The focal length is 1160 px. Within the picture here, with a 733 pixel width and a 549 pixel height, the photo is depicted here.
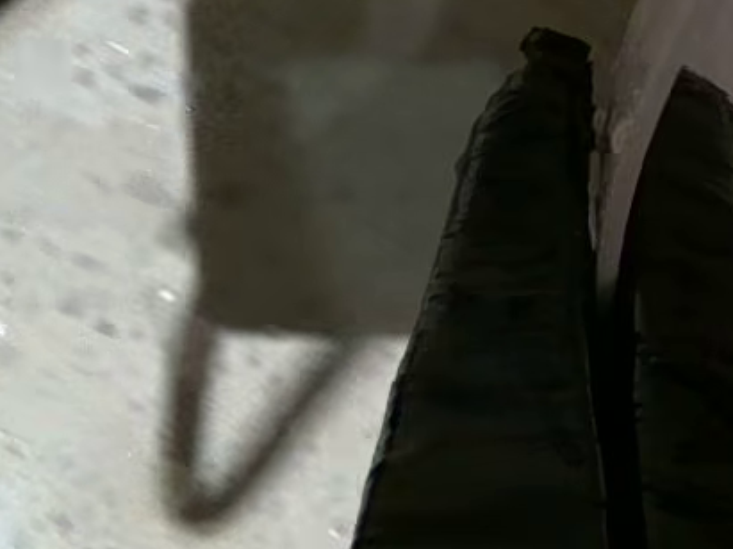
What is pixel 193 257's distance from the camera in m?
0.168

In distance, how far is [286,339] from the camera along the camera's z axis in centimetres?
17.2

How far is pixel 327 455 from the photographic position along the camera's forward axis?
0.179m

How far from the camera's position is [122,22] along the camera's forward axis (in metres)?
0.155

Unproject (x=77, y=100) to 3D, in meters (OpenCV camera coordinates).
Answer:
(-0.039, -0.024, 0.160)

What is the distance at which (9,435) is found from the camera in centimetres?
18.3

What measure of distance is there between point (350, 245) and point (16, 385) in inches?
2.19

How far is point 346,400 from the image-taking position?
0.175 m

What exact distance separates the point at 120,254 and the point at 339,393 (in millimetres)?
38

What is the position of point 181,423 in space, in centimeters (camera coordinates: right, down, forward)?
(-2.7, 2.2, 18.0)

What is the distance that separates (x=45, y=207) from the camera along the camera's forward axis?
16.7 cm

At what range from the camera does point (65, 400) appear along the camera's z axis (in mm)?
180

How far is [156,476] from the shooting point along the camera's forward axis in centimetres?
18.4

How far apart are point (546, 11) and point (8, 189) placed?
7.9cm

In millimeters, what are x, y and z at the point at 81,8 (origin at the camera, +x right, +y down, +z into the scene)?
(-37, -36, 155)
